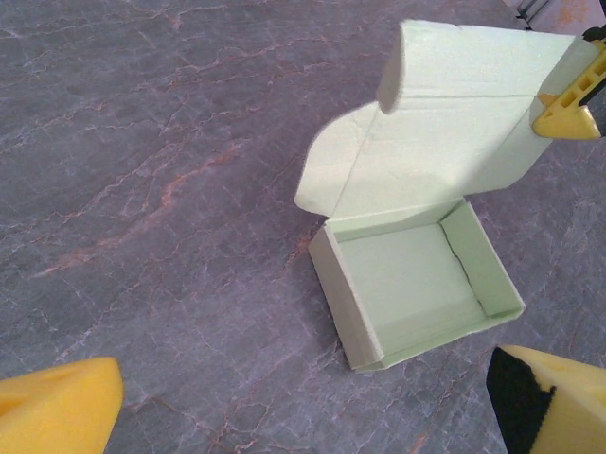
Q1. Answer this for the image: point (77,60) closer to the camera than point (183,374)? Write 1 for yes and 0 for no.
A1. 0

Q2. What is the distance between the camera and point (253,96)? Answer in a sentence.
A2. It's roughly 35.9cm from the lens.

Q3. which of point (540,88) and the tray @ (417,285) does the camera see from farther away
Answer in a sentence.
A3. The tray @ (417,285) is the more distant one.

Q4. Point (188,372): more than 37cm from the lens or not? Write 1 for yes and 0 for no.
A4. 0

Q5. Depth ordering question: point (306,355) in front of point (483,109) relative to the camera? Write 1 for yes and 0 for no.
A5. 0

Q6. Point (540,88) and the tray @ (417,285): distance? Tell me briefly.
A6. Roughly 17.2cm in a straight line.

